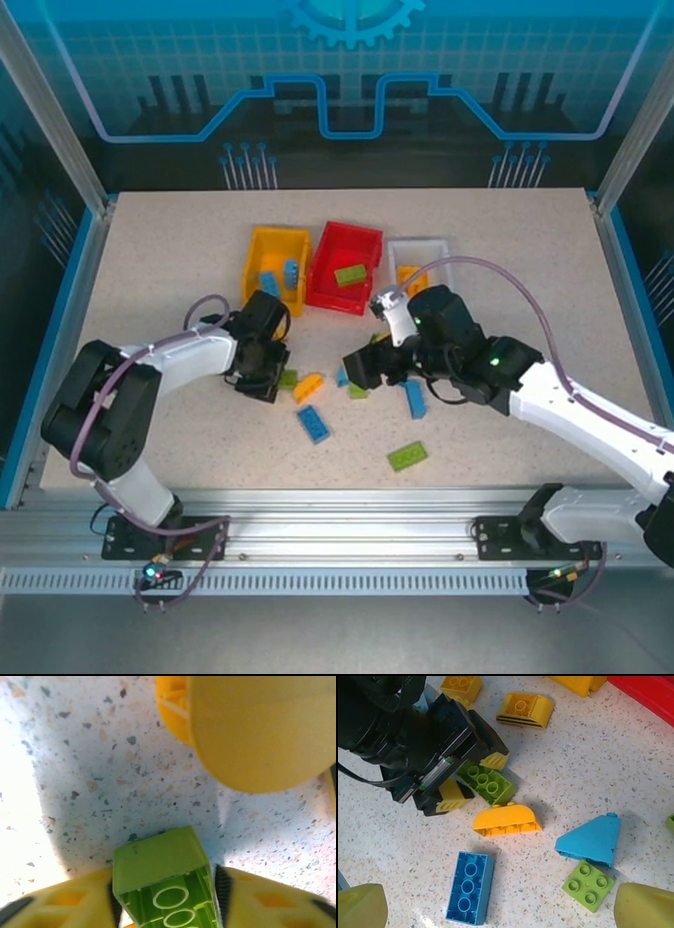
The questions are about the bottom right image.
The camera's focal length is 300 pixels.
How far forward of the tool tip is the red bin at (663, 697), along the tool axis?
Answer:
Something like 8.2 in.
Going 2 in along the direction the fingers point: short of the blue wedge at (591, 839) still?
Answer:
Yes.
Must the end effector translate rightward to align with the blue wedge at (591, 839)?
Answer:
Yes.
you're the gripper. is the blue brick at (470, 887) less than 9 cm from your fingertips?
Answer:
No.
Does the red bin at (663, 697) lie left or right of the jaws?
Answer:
Hmm, right.
